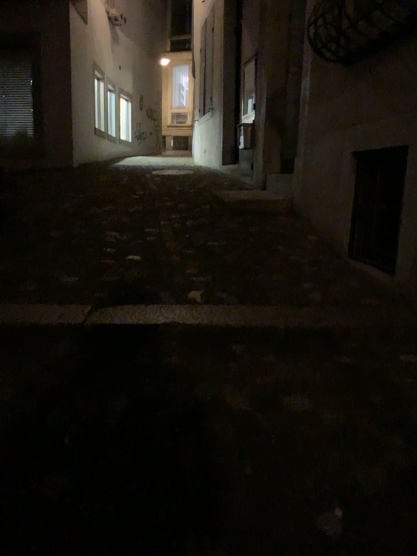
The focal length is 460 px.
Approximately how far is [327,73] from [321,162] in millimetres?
669

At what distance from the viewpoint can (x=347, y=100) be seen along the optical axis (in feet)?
10.6

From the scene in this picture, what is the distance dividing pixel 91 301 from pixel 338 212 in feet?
6.47

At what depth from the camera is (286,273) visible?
2.94 m

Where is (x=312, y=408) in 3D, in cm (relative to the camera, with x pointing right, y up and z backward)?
(41, -53, -178)

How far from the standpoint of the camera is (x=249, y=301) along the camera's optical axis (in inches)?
98.0

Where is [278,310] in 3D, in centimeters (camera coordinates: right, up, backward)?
(36, -20, -237)

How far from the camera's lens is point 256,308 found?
7.75 feet

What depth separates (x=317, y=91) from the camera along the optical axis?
375cm

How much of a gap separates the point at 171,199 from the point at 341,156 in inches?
79.6

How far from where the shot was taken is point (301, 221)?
13.7 feet

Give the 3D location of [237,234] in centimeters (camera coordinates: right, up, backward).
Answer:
(24, 30, -372)

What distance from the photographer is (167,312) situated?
7.43 feet

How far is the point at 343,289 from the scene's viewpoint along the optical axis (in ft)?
8.98

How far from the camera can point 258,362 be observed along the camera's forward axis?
2045 mm
